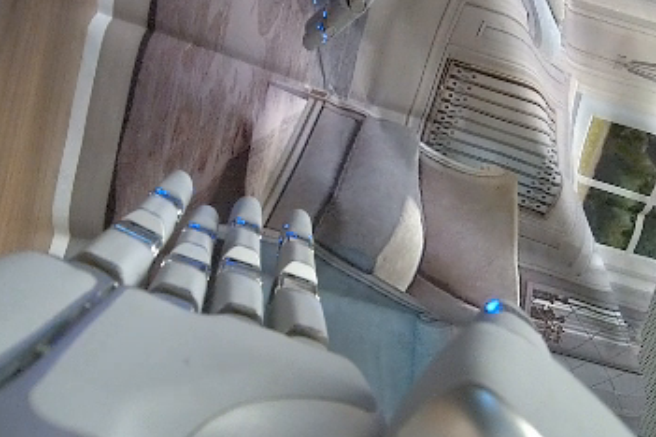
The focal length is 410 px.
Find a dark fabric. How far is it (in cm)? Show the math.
Location: (376, 183)
Endpoints: (346, 261), (406, 128)
Span in pixels = sqrt((406 - 346)**2 + (261 - 128)**2) = 146 px
Real span ~ 17.6 cm
Depth = focal length * real span / span in pixels = 410 * 17.6 / 146 = 49.4 cm
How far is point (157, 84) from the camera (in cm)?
45.6
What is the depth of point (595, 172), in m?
0.628
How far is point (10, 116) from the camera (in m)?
0.324
